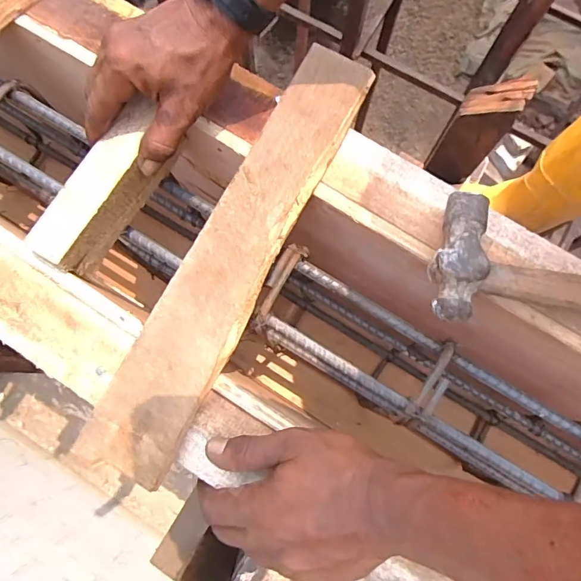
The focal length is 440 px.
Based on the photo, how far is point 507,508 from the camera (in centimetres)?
20.3

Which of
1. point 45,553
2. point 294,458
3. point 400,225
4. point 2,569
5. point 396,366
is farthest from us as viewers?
point 45,553

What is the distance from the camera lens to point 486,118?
1.757 ft

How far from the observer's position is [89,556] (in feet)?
7.307

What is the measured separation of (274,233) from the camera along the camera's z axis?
0.332 m

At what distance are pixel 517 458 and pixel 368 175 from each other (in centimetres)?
44.9

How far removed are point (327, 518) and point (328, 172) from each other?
0.815ft

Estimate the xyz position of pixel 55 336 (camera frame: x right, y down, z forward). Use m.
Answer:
(-0.180, 0.035, 0.340)

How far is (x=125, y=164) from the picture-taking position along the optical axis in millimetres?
347

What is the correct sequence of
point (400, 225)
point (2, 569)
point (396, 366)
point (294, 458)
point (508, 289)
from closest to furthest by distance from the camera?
point (294, 458) → point (508, 289) → point (400, 225) → point (396, 366) → point (2, 569)

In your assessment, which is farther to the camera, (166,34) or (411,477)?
(166,34)

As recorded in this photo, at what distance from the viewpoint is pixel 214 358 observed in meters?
0.313

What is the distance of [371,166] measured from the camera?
363 mm

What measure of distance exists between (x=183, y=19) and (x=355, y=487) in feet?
1.060

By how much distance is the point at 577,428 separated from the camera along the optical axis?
1.225 ft

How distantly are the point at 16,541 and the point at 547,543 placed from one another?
8.496 ft

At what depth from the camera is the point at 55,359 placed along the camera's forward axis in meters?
0.335

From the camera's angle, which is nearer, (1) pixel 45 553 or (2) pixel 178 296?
(2) pixel 178 296

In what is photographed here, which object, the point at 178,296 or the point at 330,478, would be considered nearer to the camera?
the point at 330,478

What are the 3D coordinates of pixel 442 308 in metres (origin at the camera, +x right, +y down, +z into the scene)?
(0.106, 0.012, 0.312)

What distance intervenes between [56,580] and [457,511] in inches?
93.92

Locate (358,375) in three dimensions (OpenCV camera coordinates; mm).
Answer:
(58, 73, 382)

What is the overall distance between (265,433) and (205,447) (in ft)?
0.148
